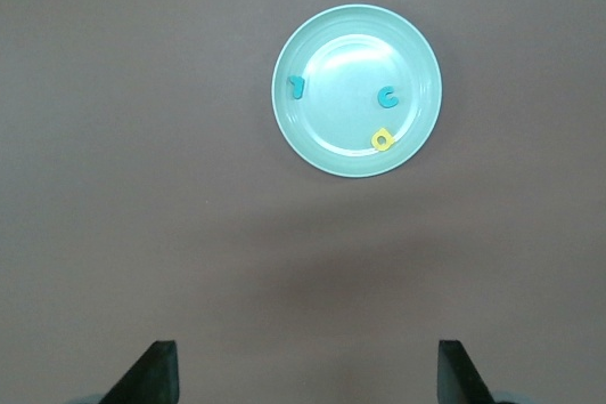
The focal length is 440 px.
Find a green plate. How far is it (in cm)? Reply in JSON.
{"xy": [358, 83], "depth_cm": 53.0}
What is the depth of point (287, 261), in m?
0.573
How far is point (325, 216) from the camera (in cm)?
56.4
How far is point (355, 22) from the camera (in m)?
0.511
